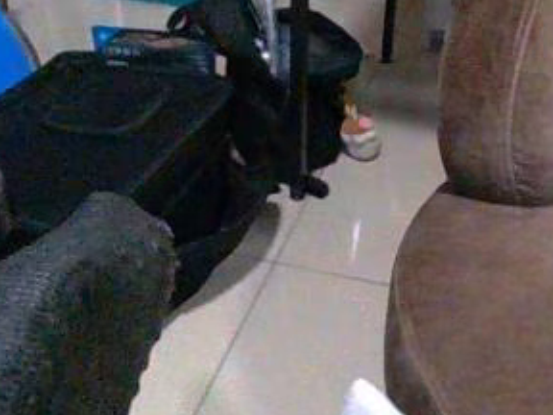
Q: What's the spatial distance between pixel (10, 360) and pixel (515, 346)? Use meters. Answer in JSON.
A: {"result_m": 0.59}
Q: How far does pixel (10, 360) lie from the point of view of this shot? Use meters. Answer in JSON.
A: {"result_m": 0.07}
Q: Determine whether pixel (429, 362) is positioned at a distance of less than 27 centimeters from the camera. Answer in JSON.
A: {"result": false}
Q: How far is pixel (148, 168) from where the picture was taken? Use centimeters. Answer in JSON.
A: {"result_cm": 115}
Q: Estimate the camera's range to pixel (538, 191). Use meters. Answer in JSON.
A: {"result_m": 0.76}
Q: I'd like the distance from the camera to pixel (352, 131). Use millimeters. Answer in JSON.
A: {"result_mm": 1520}
